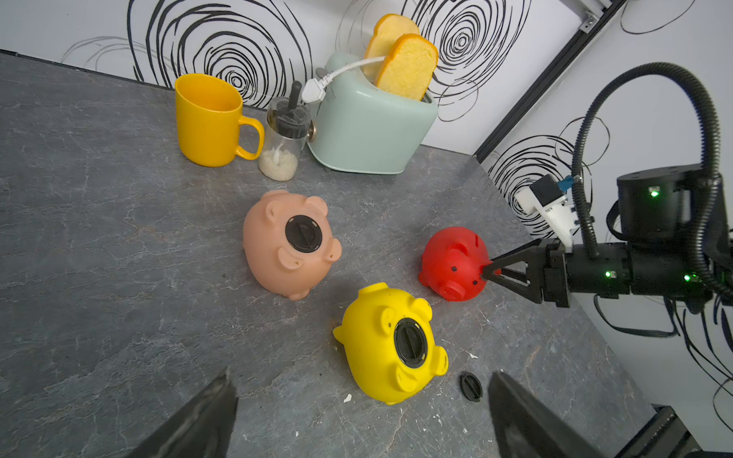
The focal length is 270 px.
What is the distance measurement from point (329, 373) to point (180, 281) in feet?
0.653

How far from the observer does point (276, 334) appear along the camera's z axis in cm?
32.2

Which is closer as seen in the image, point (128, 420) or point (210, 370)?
point (128, 420)

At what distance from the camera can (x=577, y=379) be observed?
50.4cm

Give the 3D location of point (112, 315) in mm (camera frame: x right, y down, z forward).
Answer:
(-252, 80, 264)

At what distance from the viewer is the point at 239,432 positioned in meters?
0.257

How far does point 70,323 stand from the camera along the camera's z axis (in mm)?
248

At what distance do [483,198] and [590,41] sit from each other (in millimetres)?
438

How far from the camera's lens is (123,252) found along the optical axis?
30.0cm

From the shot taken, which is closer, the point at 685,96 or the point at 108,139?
the point at 108,139

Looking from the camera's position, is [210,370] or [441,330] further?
[441,330]

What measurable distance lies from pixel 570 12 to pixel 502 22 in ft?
0.597

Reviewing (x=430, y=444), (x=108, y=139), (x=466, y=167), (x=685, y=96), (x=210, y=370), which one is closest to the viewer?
(x=210, y=370)

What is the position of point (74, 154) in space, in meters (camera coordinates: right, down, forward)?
(-0.372, -0.089, 0.338)

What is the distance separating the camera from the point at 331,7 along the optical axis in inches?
20.11

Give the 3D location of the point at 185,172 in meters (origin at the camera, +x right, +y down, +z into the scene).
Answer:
(-0.265, -0.078, 0.394)

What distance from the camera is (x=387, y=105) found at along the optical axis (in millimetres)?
454

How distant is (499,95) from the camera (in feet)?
2.580

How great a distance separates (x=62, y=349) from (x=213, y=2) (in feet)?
1.662

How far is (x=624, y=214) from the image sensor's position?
29.7 centimetres

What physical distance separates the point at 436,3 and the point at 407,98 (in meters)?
0.245

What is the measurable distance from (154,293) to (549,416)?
35.4cm

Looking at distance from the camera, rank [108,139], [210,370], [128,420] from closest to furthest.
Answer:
[128,420] → [210,370] → [108,139]
